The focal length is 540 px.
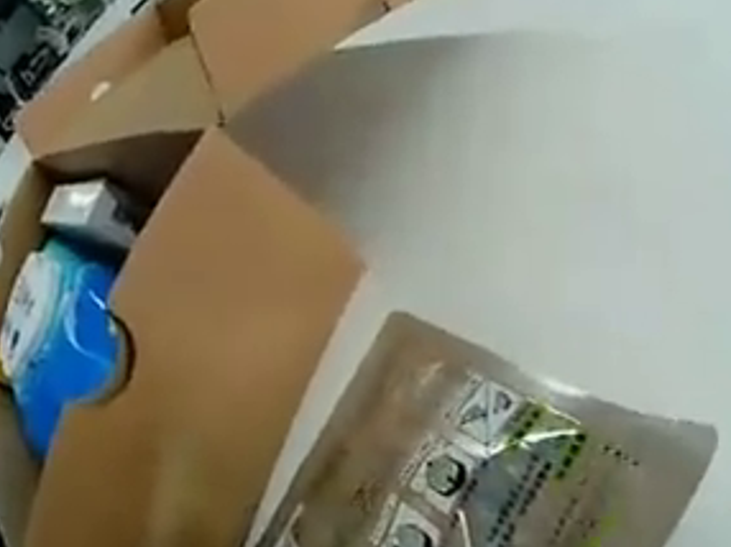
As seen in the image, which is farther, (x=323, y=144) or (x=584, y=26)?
(x=323, y=144)

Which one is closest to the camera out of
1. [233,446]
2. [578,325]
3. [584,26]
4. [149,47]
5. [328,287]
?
[578,325]

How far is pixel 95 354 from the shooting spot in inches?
7.88

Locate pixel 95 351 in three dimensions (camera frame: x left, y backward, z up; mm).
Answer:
(113, -201, -26)

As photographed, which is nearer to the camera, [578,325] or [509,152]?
[578,325]

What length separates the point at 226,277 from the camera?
170 mm

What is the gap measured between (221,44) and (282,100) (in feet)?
0.673

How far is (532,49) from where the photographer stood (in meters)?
0.241

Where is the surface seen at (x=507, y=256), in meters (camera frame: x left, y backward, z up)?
(-0.050, -0.189, 0.006)

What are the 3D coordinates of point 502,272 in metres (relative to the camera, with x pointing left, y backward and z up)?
(-0.048, -0.186, 0.001)

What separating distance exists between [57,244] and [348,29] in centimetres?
27.5

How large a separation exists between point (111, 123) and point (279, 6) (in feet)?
0.487

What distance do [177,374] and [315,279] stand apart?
0.062 metres

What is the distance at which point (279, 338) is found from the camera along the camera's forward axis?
19.1 centimetres

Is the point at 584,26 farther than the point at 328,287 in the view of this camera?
Yes

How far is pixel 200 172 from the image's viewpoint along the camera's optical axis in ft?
0.517

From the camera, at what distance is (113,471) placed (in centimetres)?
14.6

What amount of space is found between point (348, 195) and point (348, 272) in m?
0.056

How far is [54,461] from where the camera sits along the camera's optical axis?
5.21 inches

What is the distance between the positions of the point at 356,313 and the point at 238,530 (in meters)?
0.097

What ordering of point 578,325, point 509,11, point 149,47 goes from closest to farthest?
point 578,325, point 509,11, point 149,47

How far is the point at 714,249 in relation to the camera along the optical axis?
14.7 cm

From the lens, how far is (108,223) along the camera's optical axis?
0.280m
